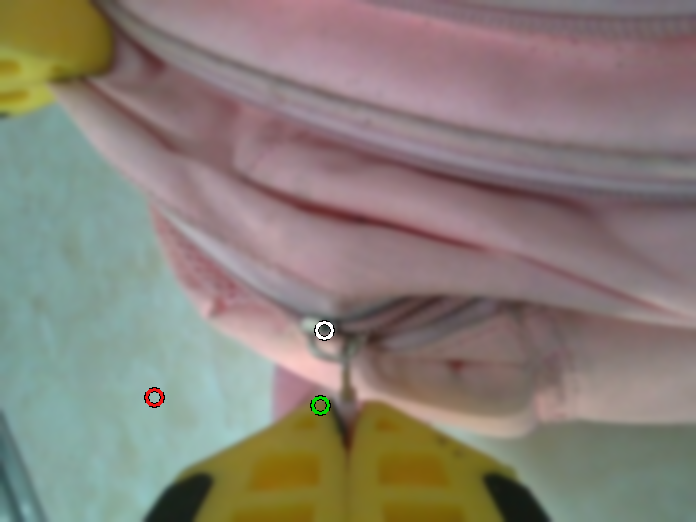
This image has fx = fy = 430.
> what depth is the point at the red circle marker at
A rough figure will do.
19 centimeters.
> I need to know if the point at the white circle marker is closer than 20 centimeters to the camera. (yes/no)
Yes.
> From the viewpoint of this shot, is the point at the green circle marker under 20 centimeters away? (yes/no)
Yes.
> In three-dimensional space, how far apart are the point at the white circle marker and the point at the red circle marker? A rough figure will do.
13 centimeters.
